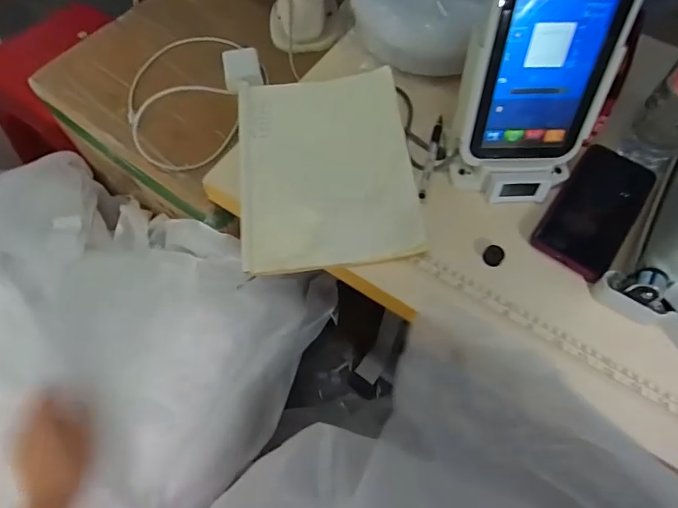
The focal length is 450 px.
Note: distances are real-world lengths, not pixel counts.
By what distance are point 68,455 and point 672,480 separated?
0.519 m

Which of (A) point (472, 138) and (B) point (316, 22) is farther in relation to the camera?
(B) point (316, 22)

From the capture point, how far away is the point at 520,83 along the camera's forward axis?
0.429 meters

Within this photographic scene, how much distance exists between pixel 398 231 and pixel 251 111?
0.237 m

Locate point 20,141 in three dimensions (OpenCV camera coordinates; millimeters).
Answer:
(-715, -253, 1011)

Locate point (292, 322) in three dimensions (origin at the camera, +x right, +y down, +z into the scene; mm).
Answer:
(-72, 104, 690)

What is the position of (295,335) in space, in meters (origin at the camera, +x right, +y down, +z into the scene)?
(-0.068, 0.126, 0.701)

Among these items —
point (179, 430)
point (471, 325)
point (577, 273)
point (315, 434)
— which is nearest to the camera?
point (471, 325)

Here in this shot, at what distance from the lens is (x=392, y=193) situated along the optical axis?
1.627ft

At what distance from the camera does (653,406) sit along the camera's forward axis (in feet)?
1.314

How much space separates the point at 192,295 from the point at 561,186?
0.483m

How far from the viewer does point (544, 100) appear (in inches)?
17.45

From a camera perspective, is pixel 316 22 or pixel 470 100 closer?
pixel 470 100

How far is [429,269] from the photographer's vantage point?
0.461 m

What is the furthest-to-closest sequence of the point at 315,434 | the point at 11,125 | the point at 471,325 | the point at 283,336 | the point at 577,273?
the point at 11,125 > the point at 283,336 > the point at 315,434 > the point at 577,273 > the point at 471,325

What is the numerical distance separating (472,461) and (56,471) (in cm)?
40.1

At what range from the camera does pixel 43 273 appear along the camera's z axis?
2.089 ft

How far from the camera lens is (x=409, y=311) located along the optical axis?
0.446 metres

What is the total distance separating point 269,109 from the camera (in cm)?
54.7

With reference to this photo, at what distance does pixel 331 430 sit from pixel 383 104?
38.0cm

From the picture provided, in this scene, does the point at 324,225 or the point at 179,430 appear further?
the point at 179,430

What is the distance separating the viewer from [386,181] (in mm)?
505

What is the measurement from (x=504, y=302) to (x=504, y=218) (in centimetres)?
9.8
